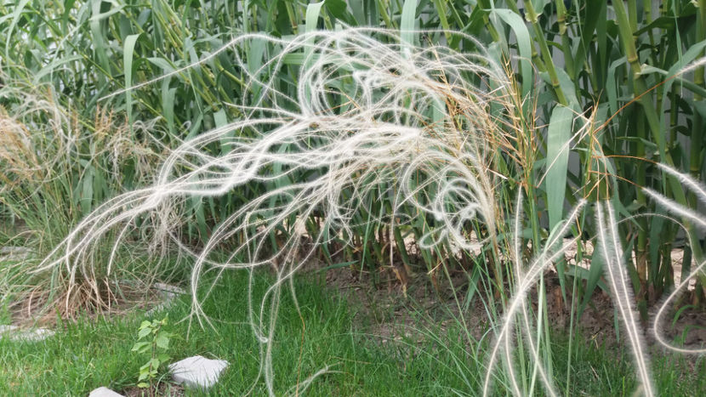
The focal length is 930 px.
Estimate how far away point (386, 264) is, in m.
2.517
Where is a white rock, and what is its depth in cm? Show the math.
Location: (197, 371)
Edges: (172, 373), (227, 366)
Apparent span = sqrt((227 - 172)**2 + (373 - 366)**2) = 55 px
Actual span ~ 12.0 cm
Depth = focal length * actual span / apparent span = 930 * 12.0 / 55 = 202.9 cm
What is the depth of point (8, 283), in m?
2.646
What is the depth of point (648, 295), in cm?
206.6
